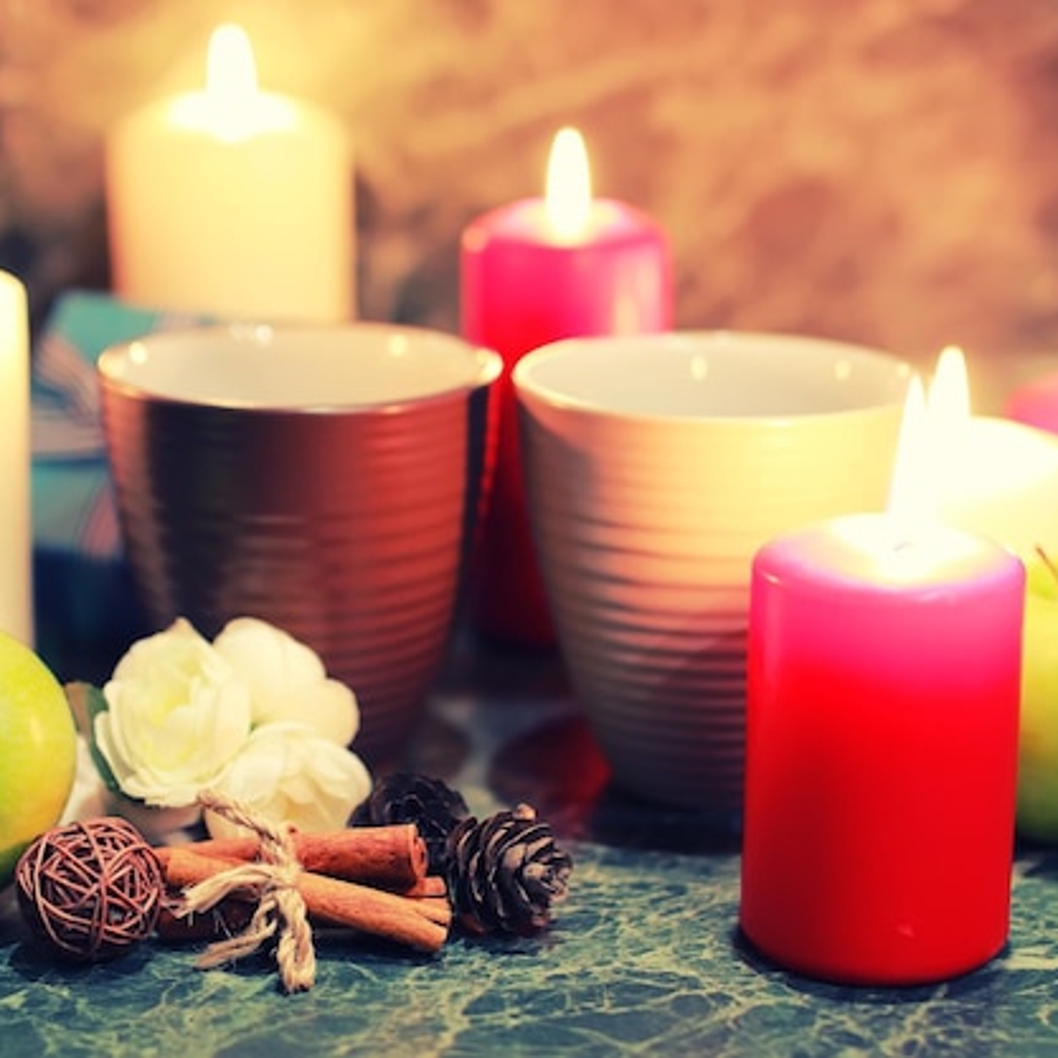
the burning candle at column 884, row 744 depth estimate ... 85.3 centimeters
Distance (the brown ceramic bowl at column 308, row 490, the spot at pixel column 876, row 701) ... 16.8 centimeters
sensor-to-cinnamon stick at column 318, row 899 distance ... 88.3 centimeters
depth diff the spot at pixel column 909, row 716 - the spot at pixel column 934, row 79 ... -31.0 centimeters
